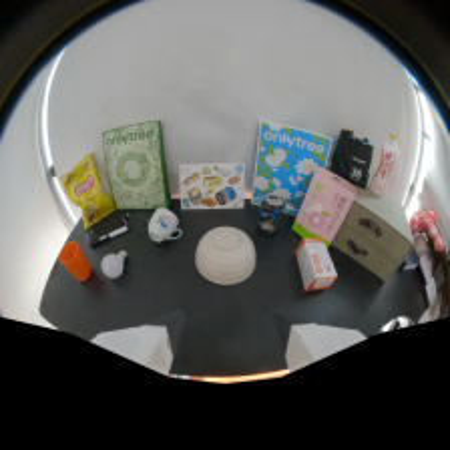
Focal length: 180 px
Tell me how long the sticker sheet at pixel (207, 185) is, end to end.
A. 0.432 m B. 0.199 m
B. 0.199 m
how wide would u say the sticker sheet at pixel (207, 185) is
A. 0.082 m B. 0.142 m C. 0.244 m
B. 0.142 m
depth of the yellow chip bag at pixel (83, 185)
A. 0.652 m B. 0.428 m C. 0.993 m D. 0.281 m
B. 0.428 m
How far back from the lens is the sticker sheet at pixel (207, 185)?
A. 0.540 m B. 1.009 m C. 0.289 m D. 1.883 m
A. 0.540 m
